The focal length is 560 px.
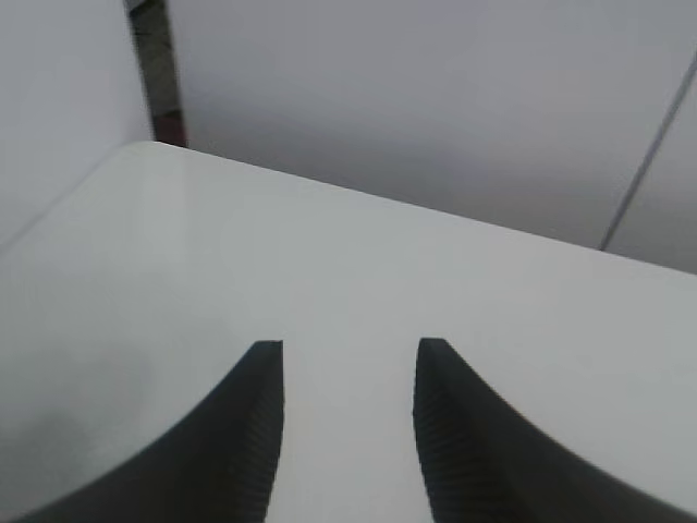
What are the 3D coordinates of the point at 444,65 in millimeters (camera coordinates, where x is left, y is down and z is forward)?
(-72, -145, 452)

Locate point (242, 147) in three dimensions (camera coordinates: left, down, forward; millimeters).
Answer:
(117, -103, 585)

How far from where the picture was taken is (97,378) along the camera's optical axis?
0.313m

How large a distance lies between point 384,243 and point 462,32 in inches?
6.80

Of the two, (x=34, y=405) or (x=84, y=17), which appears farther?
(x=84, y=17)

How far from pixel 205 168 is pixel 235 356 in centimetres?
20.1

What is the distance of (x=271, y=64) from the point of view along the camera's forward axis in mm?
509

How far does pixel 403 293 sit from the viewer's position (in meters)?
0.375

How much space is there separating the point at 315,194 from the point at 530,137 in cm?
18.7

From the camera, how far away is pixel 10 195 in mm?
387

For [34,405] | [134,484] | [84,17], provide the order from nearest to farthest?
1. [134,484]
2. [34,405]
3. [84,17]

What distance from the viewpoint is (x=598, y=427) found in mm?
318

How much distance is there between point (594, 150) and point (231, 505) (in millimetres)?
457

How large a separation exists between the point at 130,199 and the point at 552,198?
1.171 ft

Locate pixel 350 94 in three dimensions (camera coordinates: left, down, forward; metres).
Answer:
(0.005, -0.135, 0.498)

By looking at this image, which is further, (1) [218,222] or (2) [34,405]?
(1) [218,222]

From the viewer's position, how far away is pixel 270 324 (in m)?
0.348

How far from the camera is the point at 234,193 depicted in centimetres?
45.1

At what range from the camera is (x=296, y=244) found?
0.405 meters

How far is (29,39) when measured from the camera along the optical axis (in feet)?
1.227

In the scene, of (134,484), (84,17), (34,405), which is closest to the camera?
(134,484)
